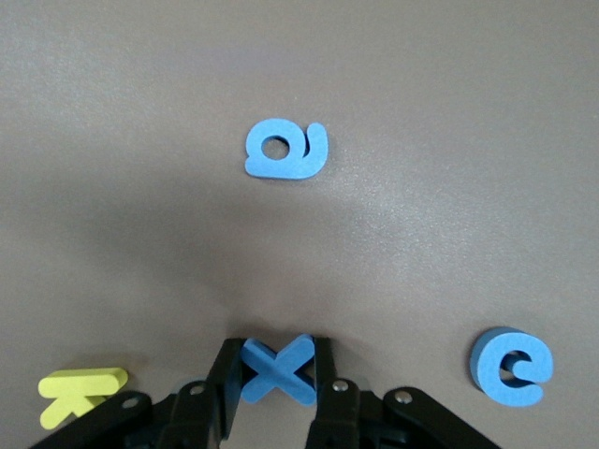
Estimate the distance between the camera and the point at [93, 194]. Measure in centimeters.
Close to 15.4 centimeters.

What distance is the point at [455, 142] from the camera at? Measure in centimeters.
Around 15.3 centimeters.

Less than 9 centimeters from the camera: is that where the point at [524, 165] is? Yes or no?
No.

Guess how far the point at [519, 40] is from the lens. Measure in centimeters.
15.1 centimeters or so.

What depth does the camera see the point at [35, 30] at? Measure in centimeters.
Roughly 15.1 centimeters from the viewpoint.

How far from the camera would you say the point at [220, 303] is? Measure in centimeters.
The depth is 15.6 centimeters.

